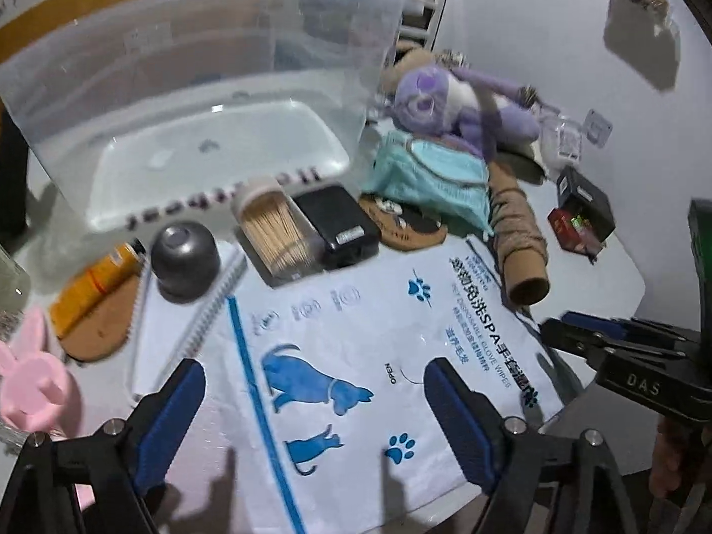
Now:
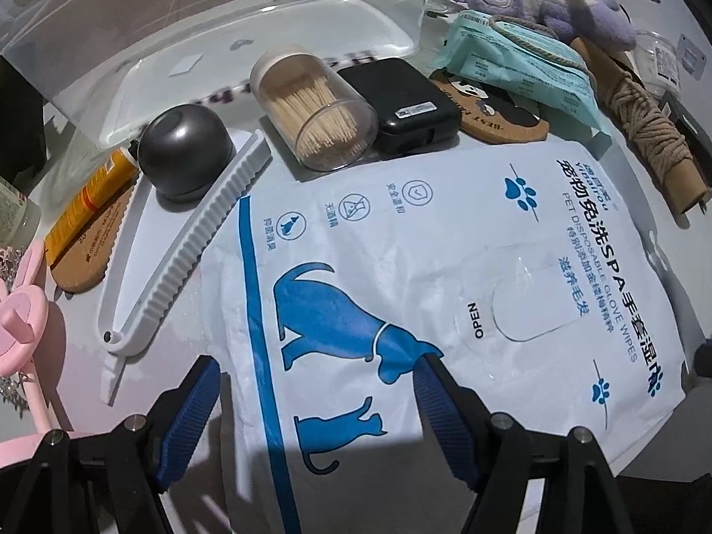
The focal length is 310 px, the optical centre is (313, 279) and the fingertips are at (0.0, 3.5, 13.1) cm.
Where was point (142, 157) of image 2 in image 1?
[155, 262]
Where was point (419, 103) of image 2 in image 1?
[352, 228]
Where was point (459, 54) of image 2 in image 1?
[383, 181]
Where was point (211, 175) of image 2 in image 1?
[207, 279]
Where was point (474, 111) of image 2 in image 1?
[391, 226]
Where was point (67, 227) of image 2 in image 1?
[77, 304]
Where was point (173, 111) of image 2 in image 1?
[180, 228]
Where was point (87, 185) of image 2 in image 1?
[94, 270]
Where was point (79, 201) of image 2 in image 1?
[89, 284]
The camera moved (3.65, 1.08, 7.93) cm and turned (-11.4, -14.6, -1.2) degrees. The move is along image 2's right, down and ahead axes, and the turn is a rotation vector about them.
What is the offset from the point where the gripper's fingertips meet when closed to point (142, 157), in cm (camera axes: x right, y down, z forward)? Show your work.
Same point in image 1: (155, 262)
Lens distortion: too large to triangulate
Depth by eye: about 14.6 cm
Right of the camera: about -9.7 cm
Down from the camera: about -6.9 cm
Offset = (right, down, depth) - fingertips = (-9.7, -6.9, 14.6) - (0.0, 3.5, 13.1) = (-9.7, -10.4, 1.5) cm
Is that point where the fingertips would close? no
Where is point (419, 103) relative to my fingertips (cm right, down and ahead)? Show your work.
Same point in image 1: (352, 228)
Lens distortion: too large to triangulate
Depth by eye: about 15.0 cm
Right of the camera: about 6.1 cm
Down from the camera: about -10.1 cm
Offset = (right, down, depth) - fingertips = (6.1, -10.1, 15.0) - (0.0, 3.5, 13.1) = (6.1, -13.6, 1.9) cm
Is that point where the fingertips would close? no
